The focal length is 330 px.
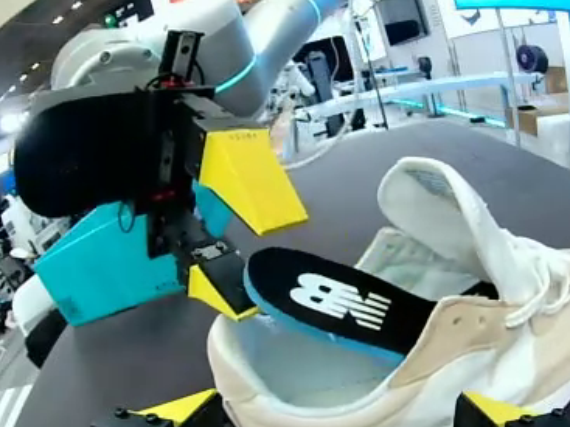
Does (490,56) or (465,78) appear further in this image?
(490,56)

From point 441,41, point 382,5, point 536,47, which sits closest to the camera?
point 536,47

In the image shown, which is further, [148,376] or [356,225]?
[356,225]

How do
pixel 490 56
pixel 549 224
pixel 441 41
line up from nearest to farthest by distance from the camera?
pixel 549 224 < pixel 490 56 < pixel 441 41

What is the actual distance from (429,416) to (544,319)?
8.0 centimetres

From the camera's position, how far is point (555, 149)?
1.462 metres

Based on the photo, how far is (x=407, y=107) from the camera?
4.820m

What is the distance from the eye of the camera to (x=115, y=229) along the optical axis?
0.425 m

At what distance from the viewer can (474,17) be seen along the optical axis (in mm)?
3204

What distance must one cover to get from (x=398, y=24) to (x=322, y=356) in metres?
6.444

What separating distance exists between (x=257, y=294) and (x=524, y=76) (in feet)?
9.292

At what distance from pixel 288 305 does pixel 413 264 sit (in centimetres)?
9.7

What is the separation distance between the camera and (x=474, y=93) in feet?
12.797

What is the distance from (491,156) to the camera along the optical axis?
0.557m

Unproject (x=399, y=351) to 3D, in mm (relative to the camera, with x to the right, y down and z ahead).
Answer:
(45, 54, 116)

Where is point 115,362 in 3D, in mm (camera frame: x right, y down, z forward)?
(-230, 178, 356)

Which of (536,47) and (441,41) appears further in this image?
(441,41)

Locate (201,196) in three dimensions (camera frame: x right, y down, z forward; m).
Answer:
(-0.154, -0.035, 0.593)

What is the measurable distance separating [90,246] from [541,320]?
0.528 meters

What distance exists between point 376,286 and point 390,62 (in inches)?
273.97

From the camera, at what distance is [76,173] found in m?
0.149

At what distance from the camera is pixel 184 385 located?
282mm

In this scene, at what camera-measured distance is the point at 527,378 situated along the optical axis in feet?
0.377
